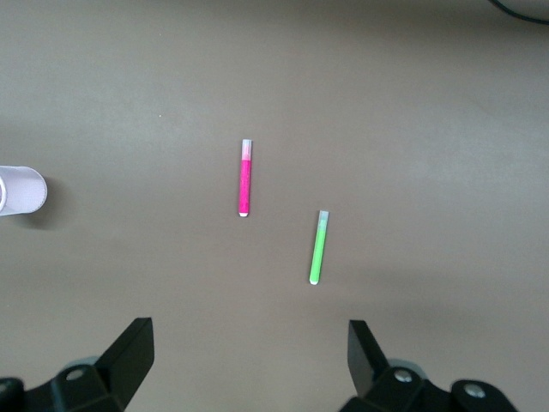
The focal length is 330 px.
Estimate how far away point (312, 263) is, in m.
0.59
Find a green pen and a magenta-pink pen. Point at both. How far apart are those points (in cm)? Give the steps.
Green pen: at (322, 216), depth: about 58.3 cm
Magenta-pink pen: at (246, 143), depth: about 57.1 cm
Difference across the image: about 18.3 cm
Depth difference = 58.3 - 57.1 = 1.2 cm
Straight-line distance = sqrt(difference across the image^2 + depth difference^2) = sqrt(18.3^2 + 1.2^2) = 18.3 cm
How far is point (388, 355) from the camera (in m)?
0.61
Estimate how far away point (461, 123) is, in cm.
58.0
